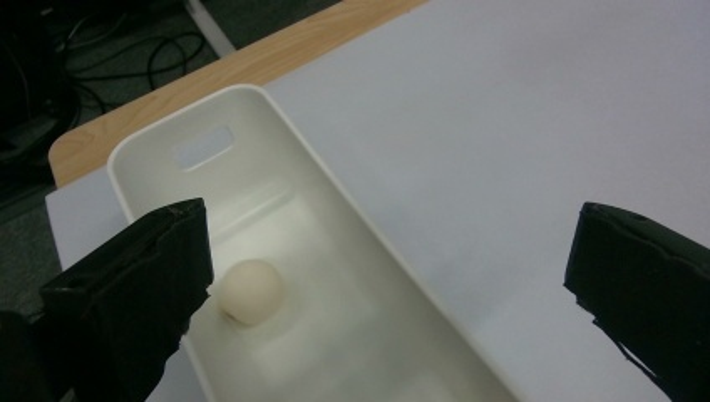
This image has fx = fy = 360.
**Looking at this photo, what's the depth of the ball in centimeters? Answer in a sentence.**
The ball appears at a camera distance of 24.5cm.

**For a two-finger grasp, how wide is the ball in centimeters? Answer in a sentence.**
The physical width of the ball comes out to 4.3cm.

